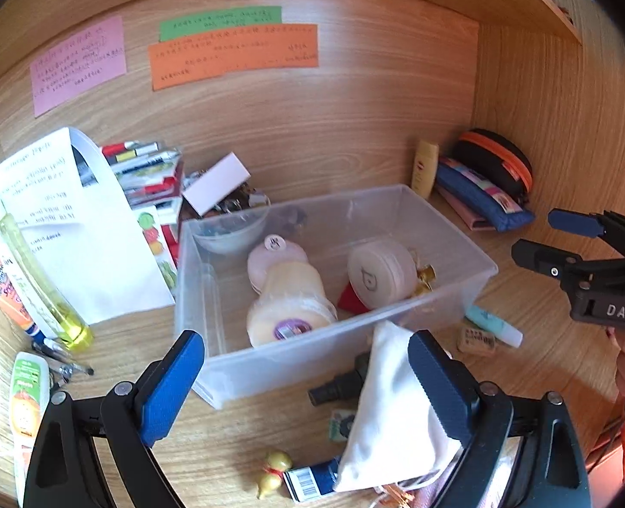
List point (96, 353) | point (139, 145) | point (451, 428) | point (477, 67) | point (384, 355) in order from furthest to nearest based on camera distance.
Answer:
point (477, 67)
point (139, 145)
point (96, 353)
point (384, 355)
point (451, 428)

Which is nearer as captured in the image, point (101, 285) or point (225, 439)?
point (225, 439)

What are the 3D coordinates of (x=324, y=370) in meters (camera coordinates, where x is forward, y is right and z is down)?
(0.197, 0.010, 0.092)

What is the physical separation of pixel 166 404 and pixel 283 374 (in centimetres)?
11.8

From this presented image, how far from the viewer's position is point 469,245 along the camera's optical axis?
0.712 ft

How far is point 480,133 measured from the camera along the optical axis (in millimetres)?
348

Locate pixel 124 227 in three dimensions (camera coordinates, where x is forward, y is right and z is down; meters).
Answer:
(0.191, -0.166, -0.024)

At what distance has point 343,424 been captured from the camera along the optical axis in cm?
15.9

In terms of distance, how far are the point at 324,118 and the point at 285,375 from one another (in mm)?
318

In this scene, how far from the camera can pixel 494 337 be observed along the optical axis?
0.691 ft

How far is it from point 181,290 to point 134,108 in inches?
9.52

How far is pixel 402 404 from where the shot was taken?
0.123 metres

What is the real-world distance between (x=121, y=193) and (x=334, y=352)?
0.206 m

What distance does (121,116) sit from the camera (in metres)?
0.227

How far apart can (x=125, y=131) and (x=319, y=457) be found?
391 mm

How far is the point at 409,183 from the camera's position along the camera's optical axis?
45.4cm

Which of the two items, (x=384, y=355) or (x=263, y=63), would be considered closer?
(x=384, y=355)

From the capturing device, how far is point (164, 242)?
0.238m

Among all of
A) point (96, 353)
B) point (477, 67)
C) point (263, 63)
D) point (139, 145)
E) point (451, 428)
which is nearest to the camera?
point (451, 428)

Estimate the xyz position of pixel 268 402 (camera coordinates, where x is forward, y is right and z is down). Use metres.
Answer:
(0.184, -0.034, 0.118)

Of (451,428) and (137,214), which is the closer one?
(451,428)

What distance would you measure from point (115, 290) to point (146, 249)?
7.1 centimetres

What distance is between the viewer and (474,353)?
204mm
